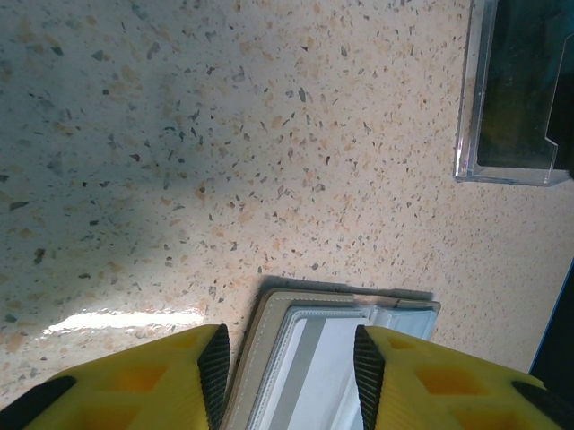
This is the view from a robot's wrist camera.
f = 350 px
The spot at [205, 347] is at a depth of 3 in.
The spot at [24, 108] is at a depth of 3 in.
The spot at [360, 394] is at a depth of 3 in.
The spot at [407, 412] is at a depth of 2 in.
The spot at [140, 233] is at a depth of 4 in.
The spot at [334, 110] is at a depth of 6 in.
